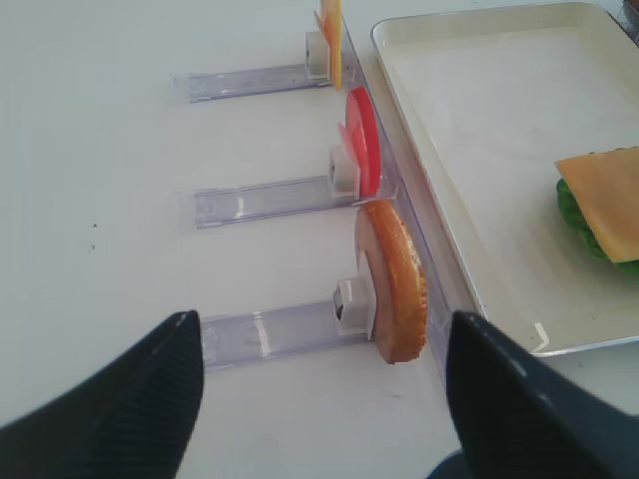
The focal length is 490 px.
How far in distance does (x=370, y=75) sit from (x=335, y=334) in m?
0.276

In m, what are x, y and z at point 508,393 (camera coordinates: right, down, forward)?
(0.033, 0.031, 0.087)

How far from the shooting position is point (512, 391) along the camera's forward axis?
0.085m

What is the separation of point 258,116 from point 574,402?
0.408m

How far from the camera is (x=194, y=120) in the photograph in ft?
1.477

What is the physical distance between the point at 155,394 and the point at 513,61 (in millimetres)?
505

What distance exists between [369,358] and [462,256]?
99 mm

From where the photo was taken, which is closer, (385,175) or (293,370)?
(293,370)

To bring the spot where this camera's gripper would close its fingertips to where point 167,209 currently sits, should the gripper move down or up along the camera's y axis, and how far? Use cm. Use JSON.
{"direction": "up", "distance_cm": 3.6}

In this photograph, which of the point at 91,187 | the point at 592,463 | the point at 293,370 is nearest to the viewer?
the point at 592,463

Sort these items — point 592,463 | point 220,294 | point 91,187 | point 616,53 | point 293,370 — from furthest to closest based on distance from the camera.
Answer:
point 616,53, point 91,187, point 220,294, point 293,370, point 592,463

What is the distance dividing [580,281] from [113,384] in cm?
35.1

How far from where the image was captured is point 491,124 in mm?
448

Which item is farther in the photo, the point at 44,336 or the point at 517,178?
the point at 517,178

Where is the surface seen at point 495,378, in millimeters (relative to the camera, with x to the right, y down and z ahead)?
(33, 30, 92)

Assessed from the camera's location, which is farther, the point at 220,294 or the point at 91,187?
the point at 91,187

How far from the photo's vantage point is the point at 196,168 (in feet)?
1.363

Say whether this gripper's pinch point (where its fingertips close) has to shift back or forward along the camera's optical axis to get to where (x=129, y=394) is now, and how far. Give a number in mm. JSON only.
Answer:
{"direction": "back", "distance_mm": 41}

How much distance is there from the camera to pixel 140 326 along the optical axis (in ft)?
1.087

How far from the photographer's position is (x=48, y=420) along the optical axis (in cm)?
7.2

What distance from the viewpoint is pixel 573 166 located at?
1.172 feet

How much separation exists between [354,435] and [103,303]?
0.191 m

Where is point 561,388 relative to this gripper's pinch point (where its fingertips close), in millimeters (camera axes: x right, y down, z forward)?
(39, 0, -39)

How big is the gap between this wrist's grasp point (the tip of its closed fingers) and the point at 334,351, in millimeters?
208

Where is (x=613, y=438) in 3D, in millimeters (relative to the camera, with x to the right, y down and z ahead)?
(40, 30, 67)

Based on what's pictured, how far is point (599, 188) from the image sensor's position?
34.6 cm

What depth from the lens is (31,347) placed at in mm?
323
